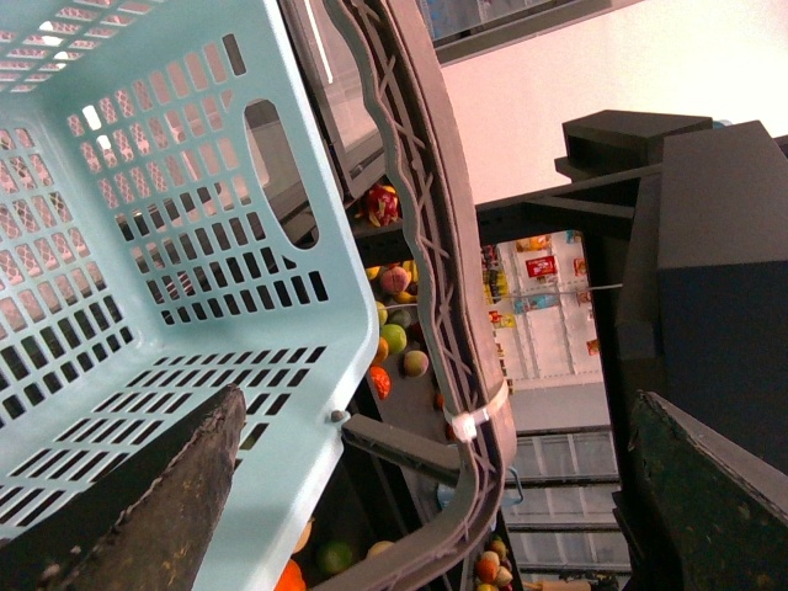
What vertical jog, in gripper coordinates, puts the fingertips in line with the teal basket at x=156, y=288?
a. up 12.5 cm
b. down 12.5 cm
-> b
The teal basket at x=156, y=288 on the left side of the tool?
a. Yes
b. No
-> a
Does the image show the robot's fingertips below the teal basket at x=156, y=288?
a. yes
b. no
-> a
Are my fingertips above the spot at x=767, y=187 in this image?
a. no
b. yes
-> a
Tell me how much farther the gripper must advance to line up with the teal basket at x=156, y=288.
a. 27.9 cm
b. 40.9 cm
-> a
